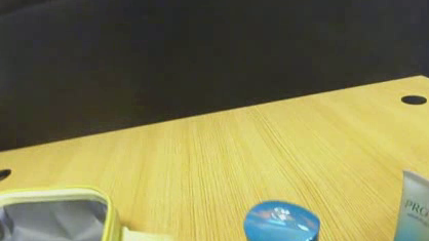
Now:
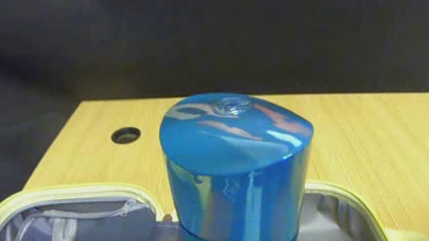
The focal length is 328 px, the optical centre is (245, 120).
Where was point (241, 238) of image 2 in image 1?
moved
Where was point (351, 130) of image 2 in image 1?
[198, 145]
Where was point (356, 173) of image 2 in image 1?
[179, 185]
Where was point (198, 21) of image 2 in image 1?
[38, 63]
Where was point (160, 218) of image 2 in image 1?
out of view
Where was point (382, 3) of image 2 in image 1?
[202, 6]
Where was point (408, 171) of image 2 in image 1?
[245, 177]
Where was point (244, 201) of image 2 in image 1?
moved
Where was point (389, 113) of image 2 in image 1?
[250, 121]
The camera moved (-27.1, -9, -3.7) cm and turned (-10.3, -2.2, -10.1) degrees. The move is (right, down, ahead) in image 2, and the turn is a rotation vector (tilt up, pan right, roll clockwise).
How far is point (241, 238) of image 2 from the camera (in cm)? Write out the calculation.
Same point in image 1: it moved, so can't triangulate
Depth ≈ 8.2 cm
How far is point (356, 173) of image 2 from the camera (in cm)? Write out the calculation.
Same point in image 1: (179, 185)
Lens distortion: too large to triangulate
Depth ≈ 51.1 cm
